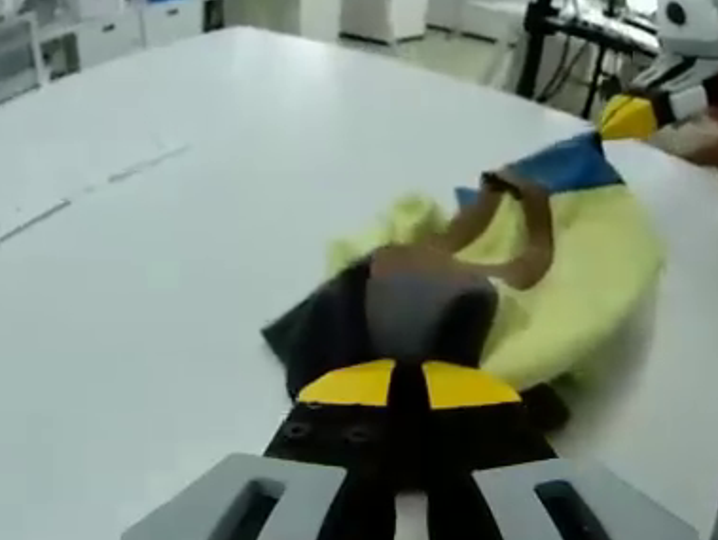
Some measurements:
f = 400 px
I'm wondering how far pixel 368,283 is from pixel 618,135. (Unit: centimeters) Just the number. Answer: 24.5
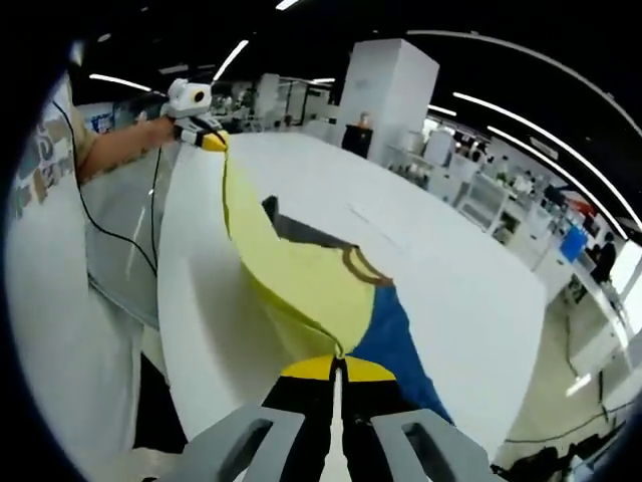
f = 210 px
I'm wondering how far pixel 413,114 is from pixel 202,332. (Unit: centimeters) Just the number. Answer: 359.5
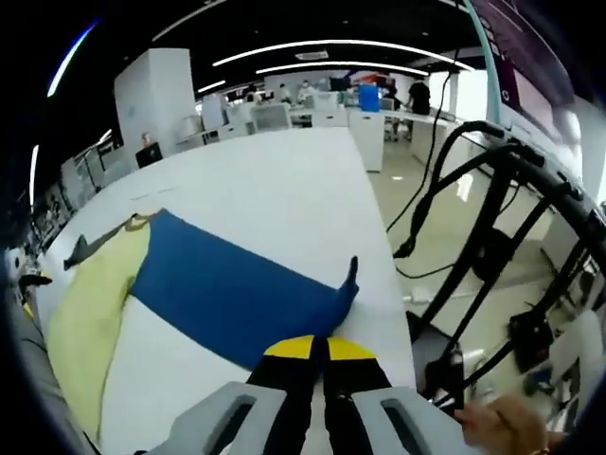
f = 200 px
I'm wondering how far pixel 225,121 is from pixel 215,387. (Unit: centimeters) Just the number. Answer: 272.7
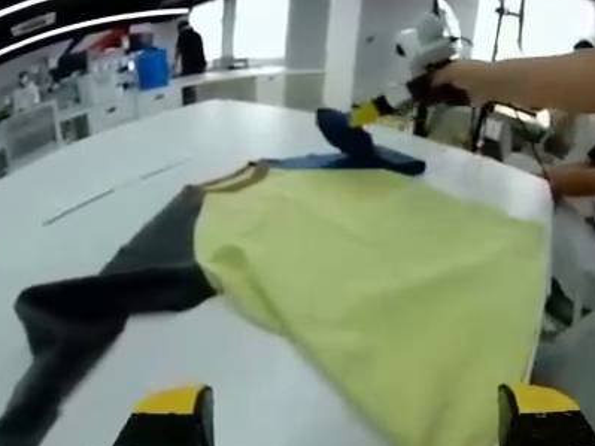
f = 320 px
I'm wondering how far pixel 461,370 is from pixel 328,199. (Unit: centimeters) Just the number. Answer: 25.7
